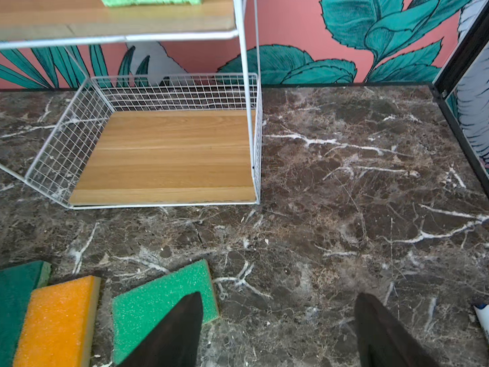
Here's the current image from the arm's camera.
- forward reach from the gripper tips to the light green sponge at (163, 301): 4.9 in
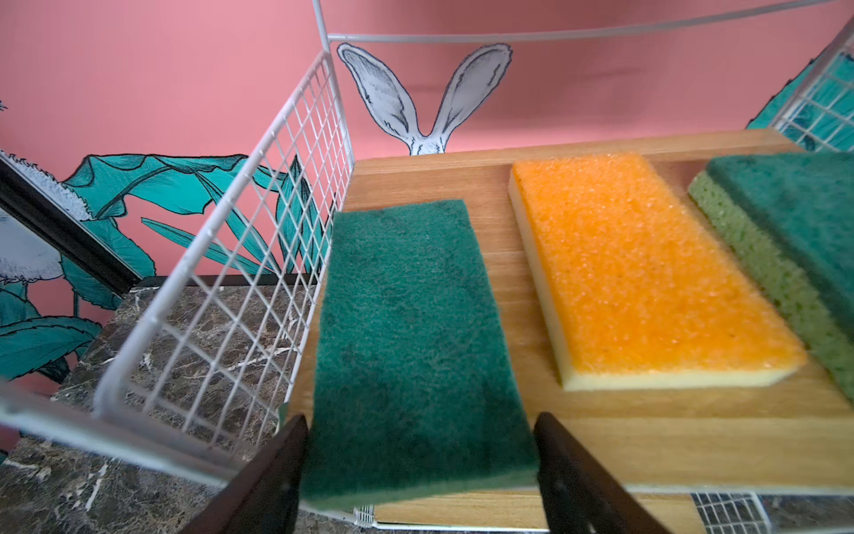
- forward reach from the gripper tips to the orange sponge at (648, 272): 1.6 in
